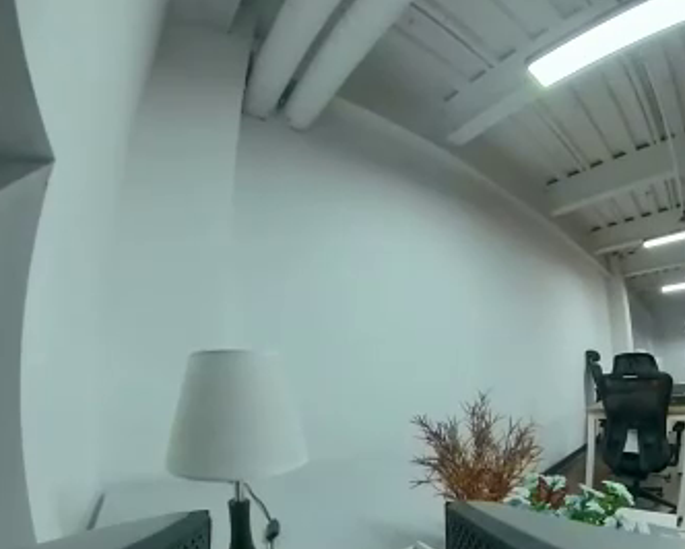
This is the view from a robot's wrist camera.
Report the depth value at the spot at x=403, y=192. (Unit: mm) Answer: 1763 mm.
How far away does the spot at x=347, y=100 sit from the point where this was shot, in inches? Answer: 64.6 in.
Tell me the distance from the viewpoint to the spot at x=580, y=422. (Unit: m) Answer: 2.365 m.
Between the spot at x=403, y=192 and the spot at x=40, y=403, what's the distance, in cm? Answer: 176.5 cm.
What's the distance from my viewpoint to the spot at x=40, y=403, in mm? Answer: 274 mm.
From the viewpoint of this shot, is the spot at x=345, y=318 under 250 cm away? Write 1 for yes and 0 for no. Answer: 1
